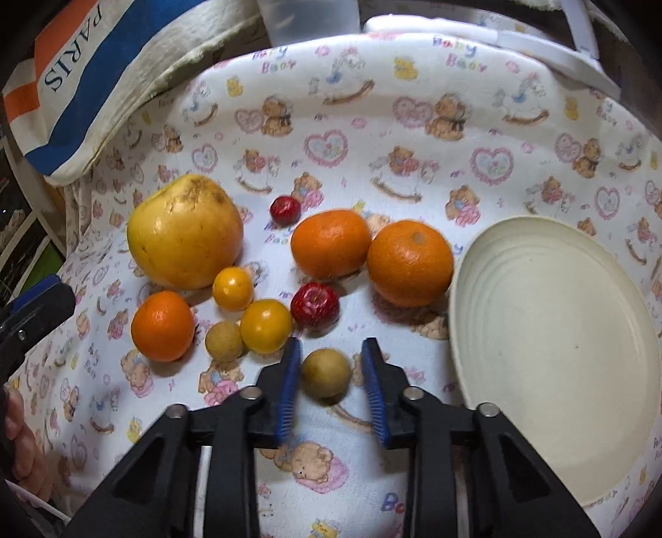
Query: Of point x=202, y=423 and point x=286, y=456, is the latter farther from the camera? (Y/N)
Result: Y.
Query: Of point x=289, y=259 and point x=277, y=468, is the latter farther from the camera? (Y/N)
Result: N.
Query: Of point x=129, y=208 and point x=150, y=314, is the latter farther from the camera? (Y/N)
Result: N.
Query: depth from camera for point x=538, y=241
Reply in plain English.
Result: Looking through the camera, point x=538, y=241 is about 5.7 inches away.
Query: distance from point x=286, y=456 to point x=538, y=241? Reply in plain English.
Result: A string stretched from point x=286, y=456 to point x=538, y=241 would measure 8.6 inches.
